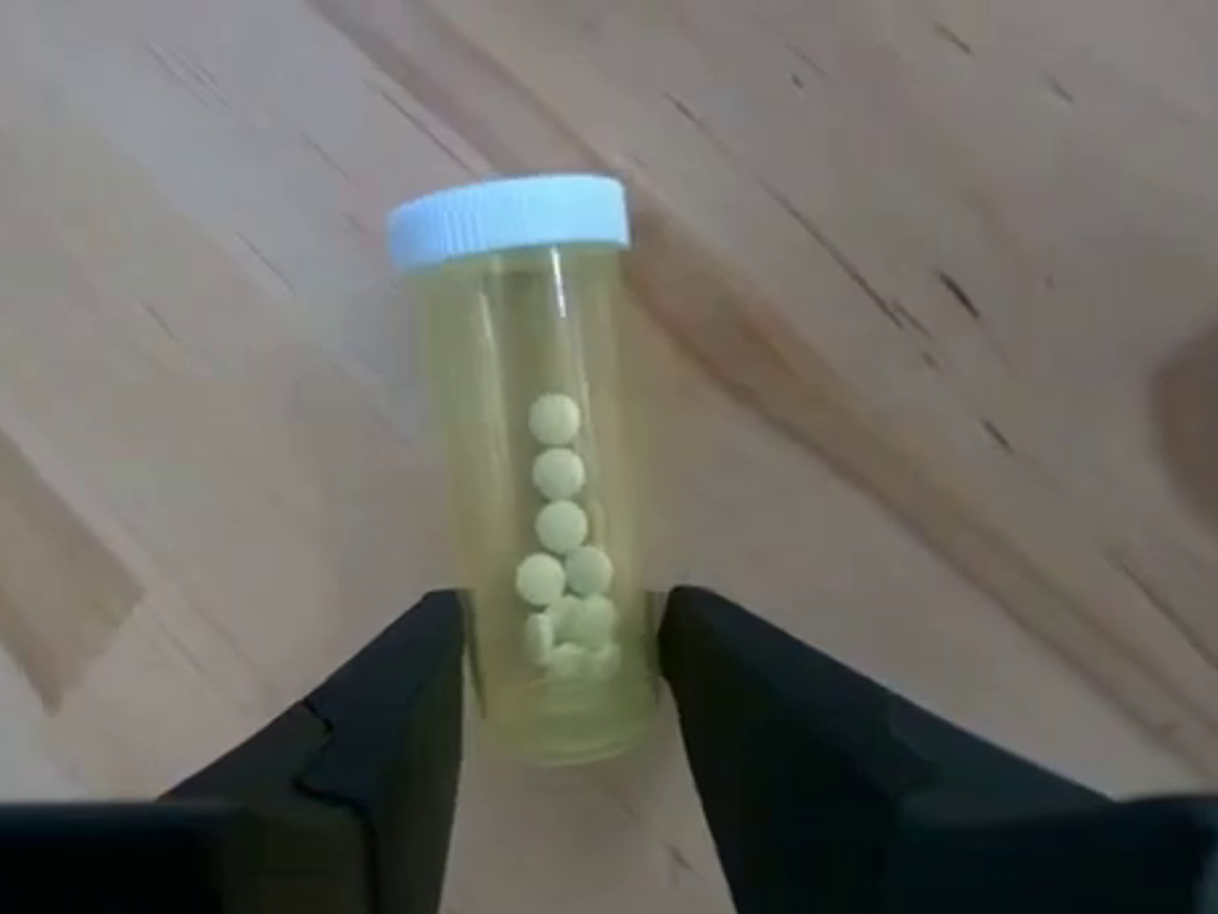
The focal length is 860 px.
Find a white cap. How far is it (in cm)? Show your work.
Pixel: (511, 223)
Endpoints: (386, 232), (628, 205)
Apparent span = sqrt((628 - 386)^2 + (232 - 205)^2) = 244 px
Actual span: about 2.5 cm
Depth = focal length * actual span / apparent span = 860 * 2.5 / 244 = 8.8 cm
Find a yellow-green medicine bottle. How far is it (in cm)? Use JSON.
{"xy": [553, 503], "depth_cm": 8.8}
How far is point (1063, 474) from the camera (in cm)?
8.5
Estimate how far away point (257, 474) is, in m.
0.108
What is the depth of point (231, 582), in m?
0.111
